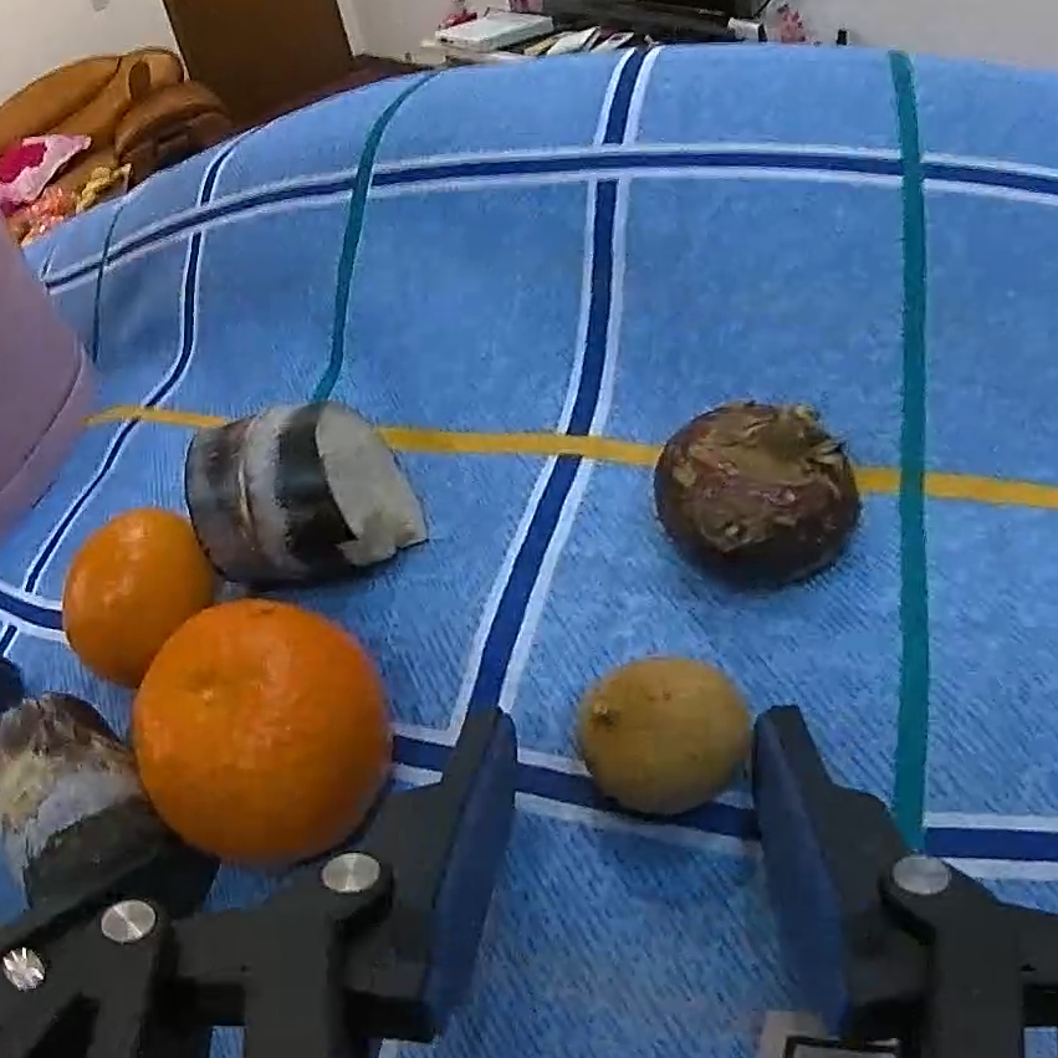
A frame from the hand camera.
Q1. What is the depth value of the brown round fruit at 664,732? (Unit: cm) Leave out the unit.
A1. 11.0

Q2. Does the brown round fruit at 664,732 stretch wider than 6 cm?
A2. No

